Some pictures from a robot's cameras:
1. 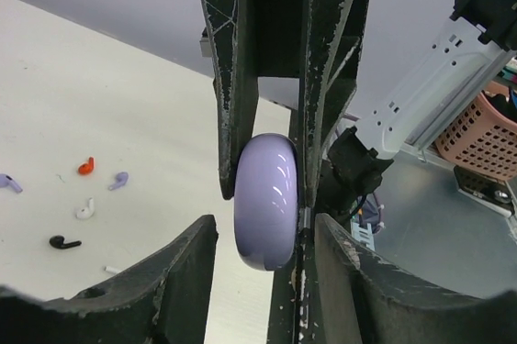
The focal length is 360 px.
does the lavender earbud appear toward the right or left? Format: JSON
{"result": "left"}
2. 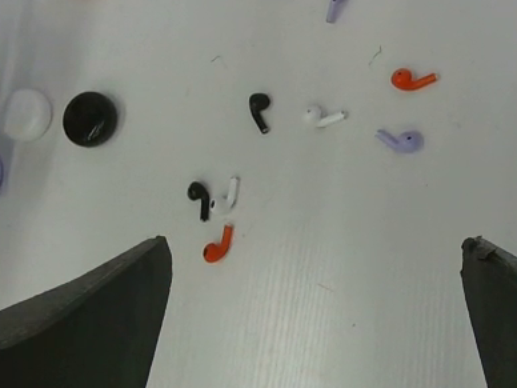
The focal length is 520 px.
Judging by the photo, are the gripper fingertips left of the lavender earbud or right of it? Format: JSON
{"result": "left"}
